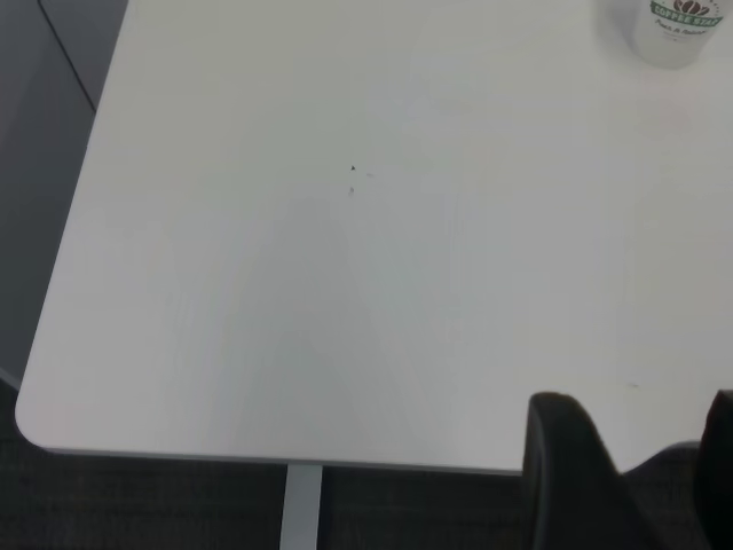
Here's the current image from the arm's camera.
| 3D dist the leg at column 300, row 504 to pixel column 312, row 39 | 873 mm |
